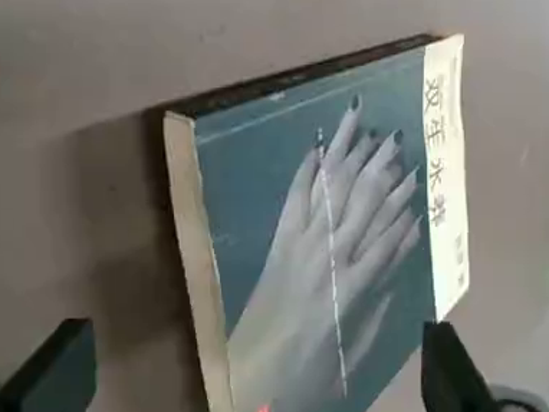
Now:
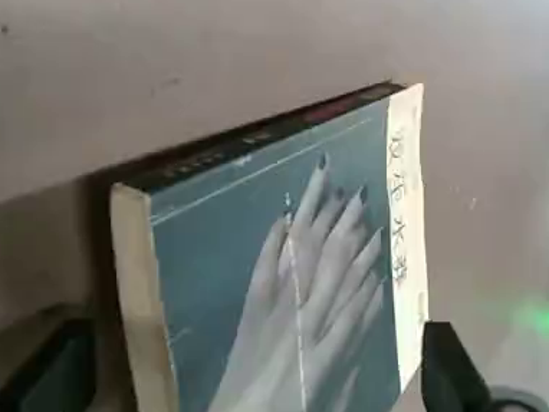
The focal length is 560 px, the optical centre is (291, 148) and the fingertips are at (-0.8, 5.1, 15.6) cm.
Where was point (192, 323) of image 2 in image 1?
[232, 231]
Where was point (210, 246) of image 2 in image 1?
[248, 167]
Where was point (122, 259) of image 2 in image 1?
[174, 172]
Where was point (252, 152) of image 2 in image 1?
[286, 90]
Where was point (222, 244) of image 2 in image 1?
[258, 167]
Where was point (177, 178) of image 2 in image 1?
[218, 108]
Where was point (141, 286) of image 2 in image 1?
[189, 195]
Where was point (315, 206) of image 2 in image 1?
[348, 142]
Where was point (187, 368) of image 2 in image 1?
[227, 266]
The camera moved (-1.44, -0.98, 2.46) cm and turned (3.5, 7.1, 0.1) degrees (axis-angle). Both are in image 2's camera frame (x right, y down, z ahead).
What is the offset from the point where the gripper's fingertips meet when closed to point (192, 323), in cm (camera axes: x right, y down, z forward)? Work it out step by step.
Same point in image 1: (232, 231)
Lens distortion: small
Corrected for the turn = (232, 231) rotated by (-3.5, -7.1, -0.1) degrees = (160, 269)
Disparity in y = 269 - 323 = -54 px
Pixels from centre = 269 - 148 = 121 px
Depth = (focal length * move down - pixels from centre * move ahead) / disparity = (560 * (-0.98) - 121 * 2.46) / (-54) = (-548.8 - 297.66) / (-54) = -846.46 / (-54) = 15.7 cm
Right of the camera = (x - centre x) * depth / focal length = (192 - 291) * 15.7 / 560 = -2.8 cm
Down from the camera = (y - centre y) * depth / focal length = (323 - 148) * 15.7 / 560 = 4.9 cm
From the fingertips = (right, down, depth) - fingertips = (-2.8, 4.9, 15.7) - (-0.8, 5.1, 15.6) = (-2.0, -0.2, 0.1) cm
Between the fingers? yes
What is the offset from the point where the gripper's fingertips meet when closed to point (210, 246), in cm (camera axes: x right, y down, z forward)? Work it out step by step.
Same point in image 1: (248, 167)
Lens distortion: small
Corrected for the turn = (248, 167) rotated by (-3.5, -7.1, -0.1) degrees = (177, 202)
Disparity in y = 202 - 246 = -44 px
Pixels from centre = 202 - 148 = 54 px
Depth = (focal length * move down - pixels from centre * move ahead) / disparity = (560 * (-0.98) - 54 * 2.46) / (-44) = (-548.8 - 132.84) / (-44) = -681.64 / (-44) = 15.5 cm
Right of the camera = (x - centre x) * depth / focal length = (210 - 291) * 15.5 / 560 = -2.2 cm
Down from the camera = (y - centre y) * depth / focal length = (246 - 148) * 15.5 / 560 = 2.7 cm
From the fingertips = (right, down, depth) - fingertips = (-2.2, 2.7, 15.5) - (-0.8, 5.1, 15.6) = (-1.4, -2.4, -0.1) cm
Between the fingers? no
